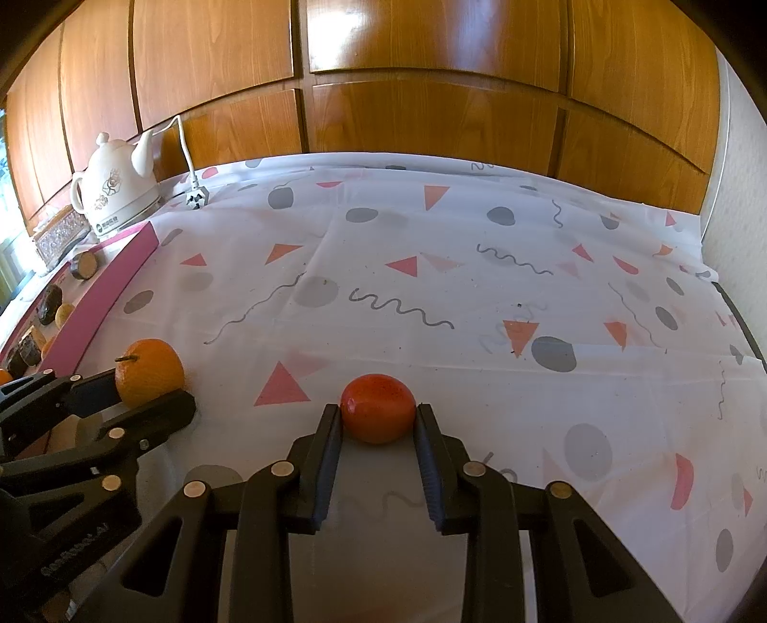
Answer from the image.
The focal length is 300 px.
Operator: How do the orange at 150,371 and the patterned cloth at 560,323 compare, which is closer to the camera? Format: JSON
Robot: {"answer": "orange"}
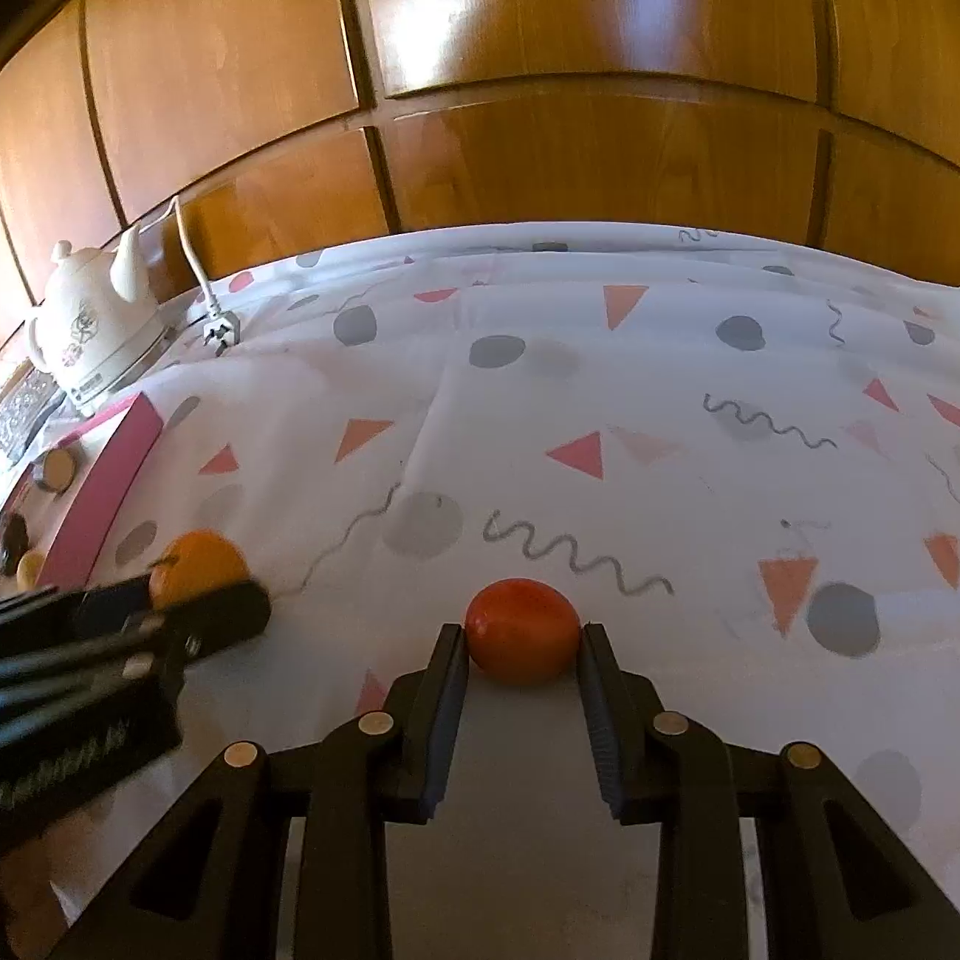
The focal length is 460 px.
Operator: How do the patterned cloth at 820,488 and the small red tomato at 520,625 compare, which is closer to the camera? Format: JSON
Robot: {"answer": "small red tomato"}
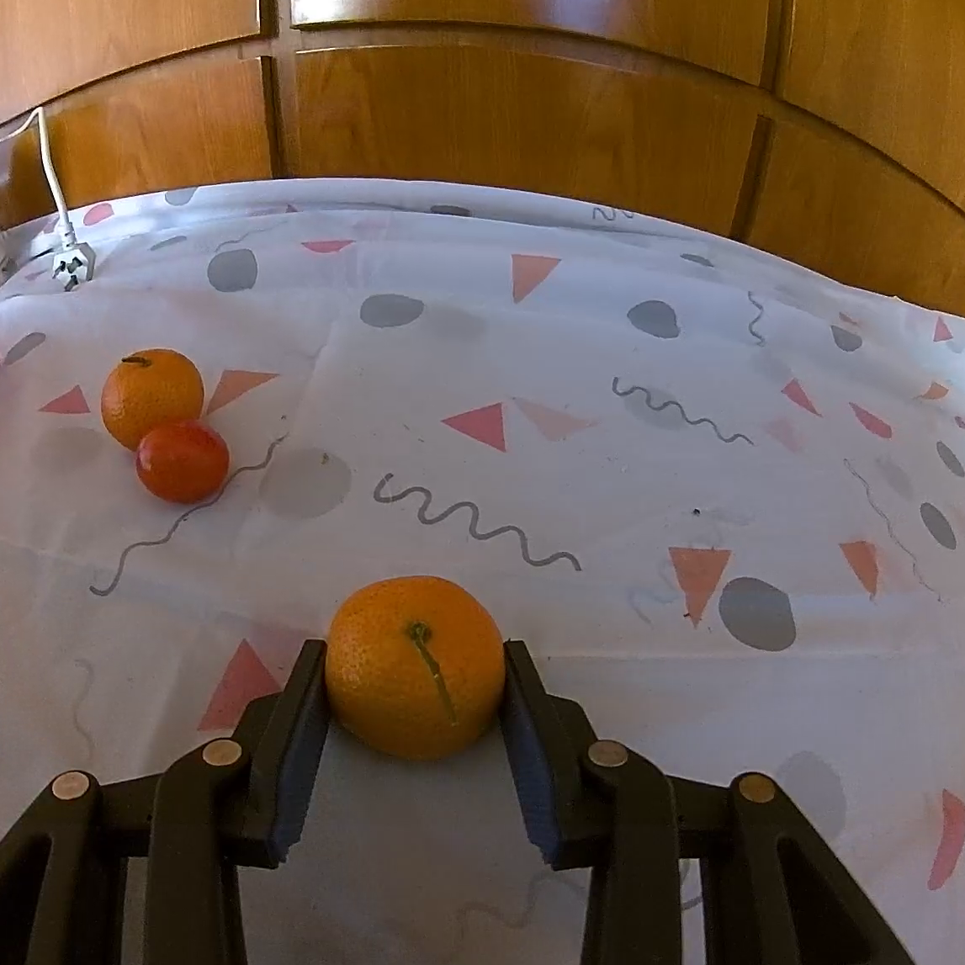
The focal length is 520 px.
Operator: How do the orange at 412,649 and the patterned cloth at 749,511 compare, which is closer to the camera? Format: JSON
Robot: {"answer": "orange"}
